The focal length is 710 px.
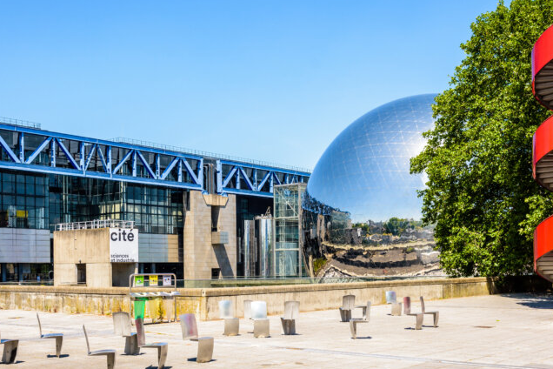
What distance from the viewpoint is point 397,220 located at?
1746 inches

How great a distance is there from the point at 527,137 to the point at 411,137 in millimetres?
16083

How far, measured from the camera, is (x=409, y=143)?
46803mm

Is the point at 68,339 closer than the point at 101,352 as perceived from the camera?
No

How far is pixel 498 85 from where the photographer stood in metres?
36.4

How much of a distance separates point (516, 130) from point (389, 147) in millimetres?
16015

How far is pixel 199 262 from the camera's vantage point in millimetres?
80179

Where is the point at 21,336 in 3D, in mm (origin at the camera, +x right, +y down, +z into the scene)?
(-6619, 3936, 18675)

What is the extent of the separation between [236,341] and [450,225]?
22451 mm

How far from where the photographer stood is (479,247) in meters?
34.9

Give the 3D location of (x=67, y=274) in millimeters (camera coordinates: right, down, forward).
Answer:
(-17856, 7685, 61308)

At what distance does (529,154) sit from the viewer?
106ft

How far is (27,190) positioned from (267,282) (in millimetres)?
45169

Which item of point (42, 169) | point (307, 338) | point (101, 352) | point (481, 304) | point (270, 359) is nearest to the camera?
point (101, 352)

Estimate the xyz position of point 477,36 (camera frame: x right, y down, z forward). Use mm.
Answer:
(10883, -8013, 38076)

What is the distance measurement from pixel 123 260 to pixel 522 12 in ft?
125

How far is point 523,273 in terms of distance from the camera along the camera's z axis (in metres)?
39.1

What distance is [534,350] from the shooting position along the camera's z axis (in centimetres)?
1480

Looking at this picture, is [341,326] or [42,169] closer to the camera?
[341,326]

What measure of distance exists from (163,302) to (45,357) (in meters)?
7.79

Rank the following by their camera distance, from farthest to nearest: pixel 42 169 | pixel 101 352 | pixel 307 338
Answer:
pixel 42 169
pixel 307 338
pixel 101 352

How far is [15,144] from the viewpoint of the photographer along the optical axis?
225 feet

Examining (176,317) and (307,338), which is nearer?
(307,338)
